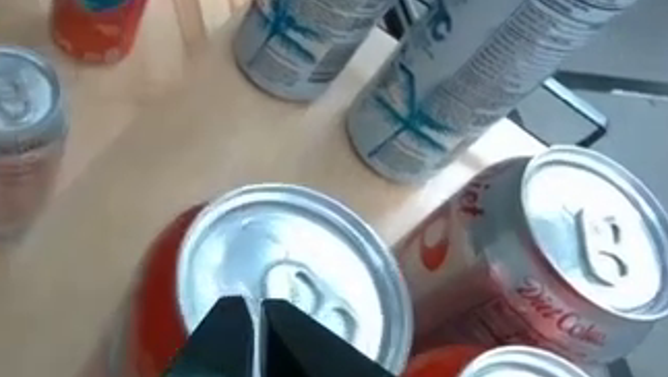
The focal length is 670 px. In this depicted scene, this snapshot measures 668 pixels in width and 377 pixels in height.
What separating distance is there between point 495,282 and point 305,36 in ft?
0.506

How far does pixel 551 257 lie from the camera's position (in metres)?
0.186

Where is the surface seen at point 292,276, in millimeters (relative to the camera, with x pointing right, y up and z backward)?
(-9, -19, -145)

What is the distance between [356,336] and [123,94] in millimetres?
381

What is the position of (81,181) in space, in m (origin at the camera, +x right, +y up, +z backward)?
(-0.105, 0.003, -0.268)

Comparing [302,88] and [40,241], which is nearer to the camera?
[40,241]

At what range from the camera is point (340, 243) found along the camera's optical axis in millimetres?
156

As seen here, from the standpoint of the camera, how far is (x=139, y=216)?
0.272 m

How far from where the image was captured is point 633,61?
2455 mm

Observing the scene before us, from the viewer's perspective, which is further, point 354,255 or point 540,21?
point 540,21

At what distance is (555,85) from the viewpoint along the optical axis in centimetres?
38.4

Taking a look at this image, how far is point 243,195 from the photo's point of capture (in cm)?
15.0

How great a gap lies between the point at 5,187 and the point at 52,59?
17.9 cm

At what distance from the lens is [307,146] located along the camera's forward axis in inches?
13.14

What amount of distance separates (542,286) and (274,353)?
0.112 metres

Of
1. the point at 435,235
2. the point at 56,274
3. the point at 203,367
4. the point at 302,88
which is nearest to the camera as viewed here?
the point at 203,367

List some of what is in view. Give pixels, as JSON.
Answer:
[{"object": "red can", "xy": [294, 299]}]

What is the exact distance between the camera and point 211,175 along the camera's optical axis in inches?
11.77
